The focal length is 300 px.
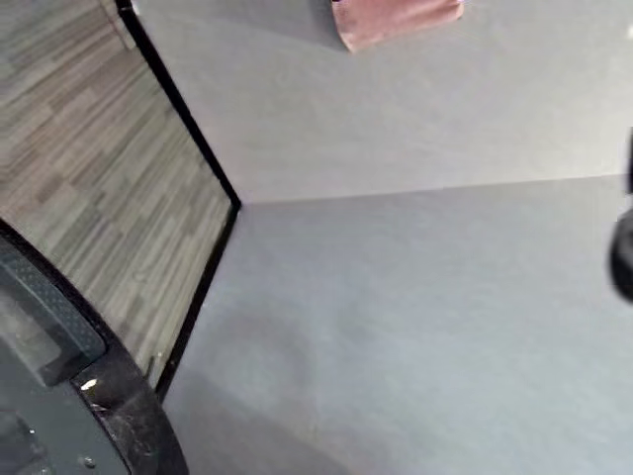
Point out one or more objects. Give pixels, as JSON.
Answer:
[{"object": "pink towel", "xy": [396, 19]}]

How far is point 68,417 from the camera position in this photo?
61mm

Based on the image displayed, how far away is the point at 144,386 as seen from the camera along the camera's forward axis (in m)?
0.08

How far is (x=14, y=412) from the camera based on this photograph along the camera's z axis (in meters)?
0.06
